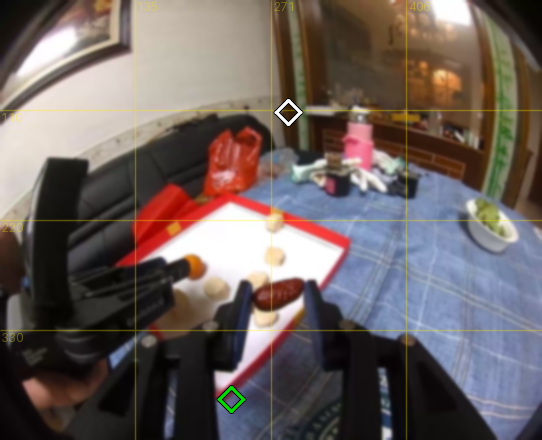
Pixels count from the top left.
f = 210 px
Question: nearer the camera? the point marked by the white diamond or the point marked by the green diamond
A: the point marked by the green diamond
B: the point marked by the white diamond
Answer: A

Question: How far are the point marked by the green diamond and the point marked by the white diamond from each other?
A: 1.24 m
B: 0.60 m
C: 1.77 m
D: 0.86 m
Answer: C

